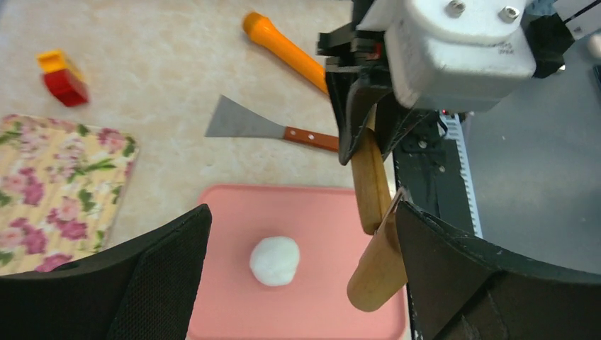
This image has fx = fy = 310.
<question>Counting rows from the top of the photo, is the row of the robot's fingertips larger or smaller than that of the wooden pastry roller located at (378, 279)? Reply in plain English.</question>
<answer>The row number is smaller for the robot's fingertips.</answer>
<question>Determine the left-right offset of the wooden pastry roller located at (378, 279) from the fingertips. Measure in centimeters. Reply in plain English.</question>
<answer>Approximately 4.7 centimeters right.</answer>
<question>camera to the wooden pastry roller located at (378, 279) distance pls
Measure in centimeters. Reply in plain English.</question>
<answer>Approximately 19.7 centimeters.</answer>
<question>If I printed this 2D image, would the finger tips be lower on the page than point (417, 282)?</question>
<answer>No.</answer>
